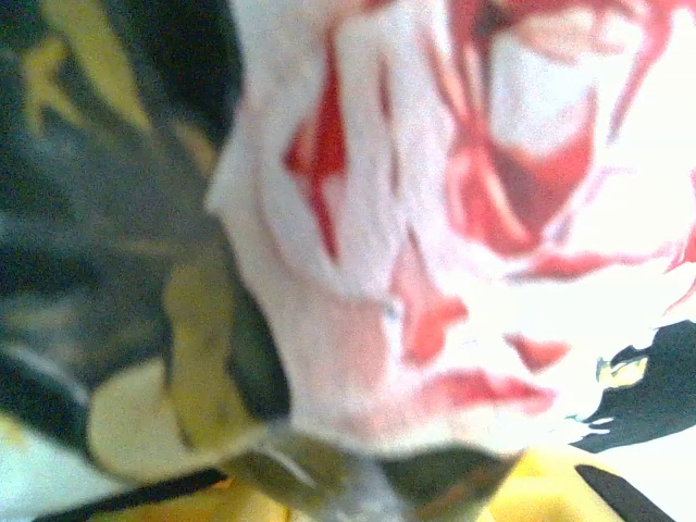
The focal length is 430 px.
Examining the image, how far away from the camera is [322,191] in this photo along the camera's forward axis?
2.30 inches

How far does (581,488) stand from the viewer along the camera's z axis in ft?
0.187

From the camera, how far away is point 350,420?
62 mm

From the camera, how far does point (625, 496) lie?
5.7 cm

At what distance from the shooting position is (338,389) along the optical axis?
62 mm
